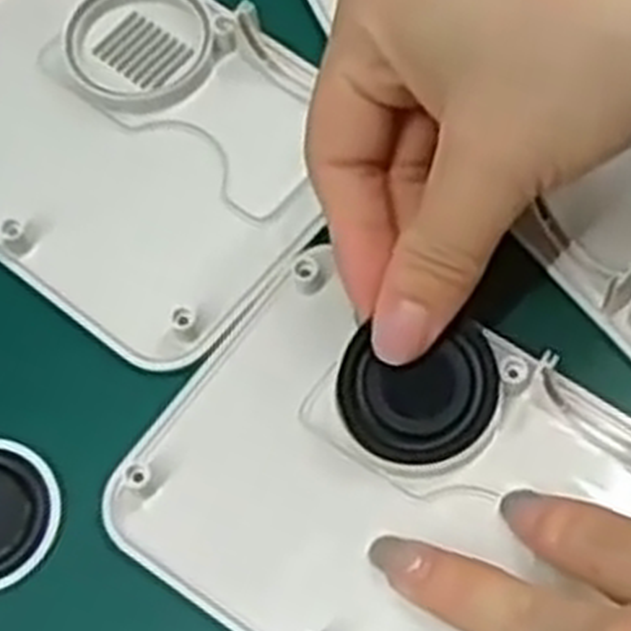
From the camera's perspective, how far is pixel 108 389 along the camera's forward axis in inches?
12.53

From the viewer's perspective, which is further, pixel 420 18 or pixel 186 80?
pixel 186 80

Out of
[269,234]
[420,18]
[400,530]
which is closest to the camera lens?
[420,18]

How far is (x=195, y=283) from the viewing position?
32.8 cm

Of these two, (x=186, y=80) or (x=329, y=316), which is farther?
(x=186, y=80)

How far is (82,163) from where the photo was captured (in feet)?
1.14

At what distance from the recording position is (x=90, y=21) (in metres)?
0.36

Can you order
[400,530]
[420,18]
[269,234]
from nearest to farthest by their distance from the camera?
[420,18] → [400,530] → [269,234]

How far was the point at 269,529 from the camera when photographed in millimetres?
297

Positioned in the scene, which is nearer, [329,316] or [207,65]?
[329,316]

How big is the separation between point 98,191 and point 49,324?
0.134 feet

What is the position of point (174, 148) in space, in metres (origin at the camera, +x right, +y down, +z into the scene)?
(-0.038, -0.045, 0.347)

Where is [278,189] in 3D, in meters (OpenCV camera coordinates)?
(-0.010, -0.034, 0.338)

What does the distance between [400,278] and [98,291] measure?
8.8cm

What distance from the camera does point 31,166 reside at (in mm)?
347

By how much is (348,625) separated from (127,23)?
0.19 m

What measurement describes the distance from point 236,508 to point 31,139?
12.2 centimetres

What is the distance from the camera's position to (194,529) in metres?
0.30

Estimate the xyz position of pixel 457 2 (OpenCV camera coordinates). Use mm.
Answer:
(29, -63, 253)

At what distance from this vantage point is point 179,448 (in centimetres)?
30.7

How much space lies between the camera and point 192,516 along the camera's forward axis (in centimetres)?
30.0

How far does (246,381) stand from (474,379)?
0.06 metres

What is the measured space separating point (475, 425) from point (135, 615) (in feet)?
0.30
